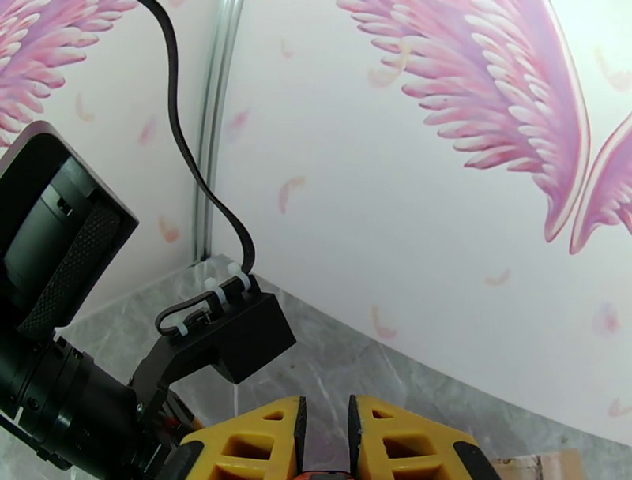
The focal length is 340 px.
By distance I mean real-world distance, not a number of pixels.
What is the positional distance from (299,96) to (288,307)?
347 mm

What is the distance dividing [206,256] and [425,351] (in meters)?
0.468

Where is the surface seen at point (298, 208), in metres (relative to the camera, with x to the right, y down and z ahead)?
(-0.044, -0.052, 0.543)

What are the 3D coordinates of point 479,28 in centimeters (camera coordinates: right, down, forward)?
(20.0, -27.5, 32.4)

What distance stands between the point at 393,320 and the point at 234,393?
266mm

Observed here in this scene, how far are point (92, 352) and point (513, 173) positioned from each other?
0.617 metres

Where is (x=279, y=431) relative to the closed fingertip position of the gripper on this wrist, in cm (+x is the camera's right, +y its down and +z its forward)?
(-1.3, -0.5, -2.2)

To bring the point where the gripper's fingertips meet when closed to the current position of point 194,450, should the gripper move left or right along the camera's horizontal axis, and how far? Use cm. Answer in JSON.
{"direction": "left", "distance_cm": 3.0}

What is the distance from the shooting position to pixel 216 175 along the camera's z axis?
2.023 feet

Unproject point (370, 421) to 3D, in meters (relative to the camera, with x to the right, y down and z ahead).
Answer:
(0.011, 0.044, 0.073)

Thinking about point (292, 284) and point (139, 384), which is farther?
point (292, 284)

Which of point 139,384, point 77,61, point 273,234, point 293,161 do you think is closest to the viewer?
point 139,384

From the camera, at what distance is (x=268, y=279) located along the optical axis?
61.9cm

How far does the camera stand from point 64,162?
3.12 inches

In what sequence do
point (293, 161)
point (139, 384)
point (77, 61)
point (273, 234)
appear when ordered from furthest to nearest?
point (273, 234) > point (293, 161) > point (77, 61) > point (139, 384)

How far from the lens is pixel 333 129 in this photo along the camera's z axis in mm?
472

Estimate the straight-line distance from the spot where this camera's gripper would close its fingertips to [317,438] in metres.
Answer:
0.323

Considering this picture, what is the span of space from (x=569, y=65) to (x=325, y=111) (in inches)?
14.30

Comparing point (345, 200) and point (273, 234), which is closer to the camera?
point (345, 200)

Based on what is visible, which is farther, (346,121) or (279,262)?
(279,262)

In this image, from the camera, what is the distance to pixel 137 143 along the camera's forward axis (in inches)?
18.24

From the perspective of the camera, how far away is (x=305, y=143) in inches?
19.79

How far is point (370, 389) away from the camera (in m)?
0.438

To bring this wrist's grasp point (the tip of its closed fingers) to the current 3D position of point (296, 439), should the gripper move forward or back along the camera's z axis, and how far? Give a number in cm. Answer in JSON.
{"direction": "back", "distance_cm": 2.4}

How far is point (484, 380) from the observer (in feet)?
1.480

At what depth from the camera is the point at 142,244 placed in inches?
21.55

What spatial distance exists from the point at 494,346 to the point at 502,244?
159mm
